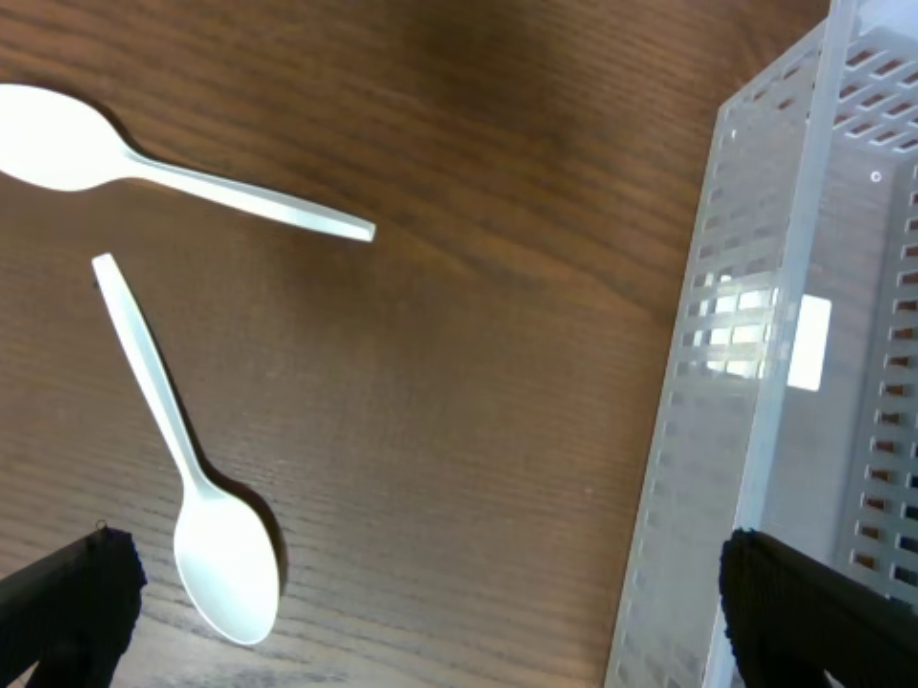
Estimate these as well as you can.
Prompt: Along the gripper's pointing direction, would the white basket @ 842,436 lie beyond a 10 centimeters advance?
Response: Yes

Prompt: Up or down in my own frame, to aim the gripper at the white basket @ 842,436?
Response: Down

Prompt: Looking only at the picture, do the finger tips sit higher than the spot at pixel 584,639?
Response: Yes

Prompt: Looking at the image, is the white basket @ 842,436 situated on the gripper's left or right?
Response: Right

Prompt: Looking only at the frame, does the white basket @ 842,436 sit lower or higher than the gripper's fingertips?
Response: Higher

